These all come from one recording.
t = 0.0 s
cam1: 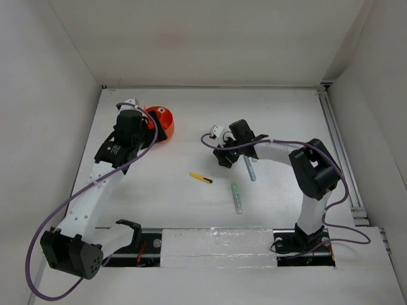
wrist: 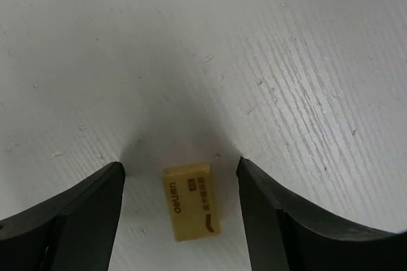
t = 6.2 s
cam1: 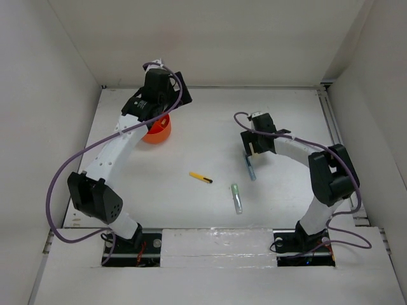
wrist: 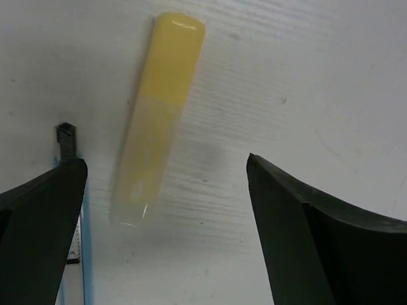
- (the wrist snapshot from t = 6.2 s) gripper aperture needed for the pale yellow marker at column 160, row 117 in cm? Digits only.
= 2.6
